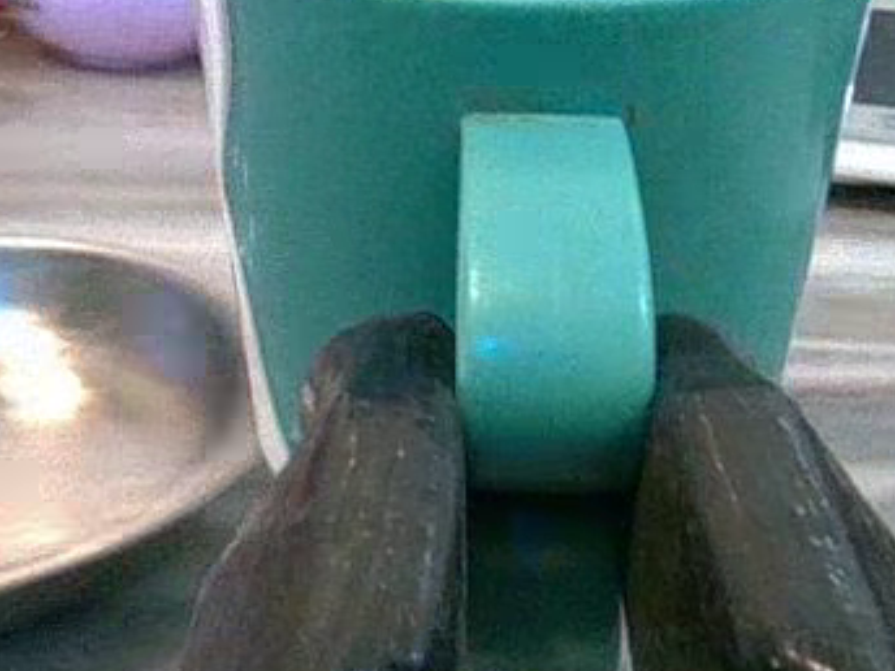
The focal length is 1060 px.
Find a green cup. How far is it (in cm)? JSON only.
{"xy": [521, 141], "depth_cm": 9.2}
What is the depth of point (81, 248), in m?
0.294
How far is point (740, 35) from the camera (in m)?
0.096
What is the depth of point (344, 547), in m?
0.063
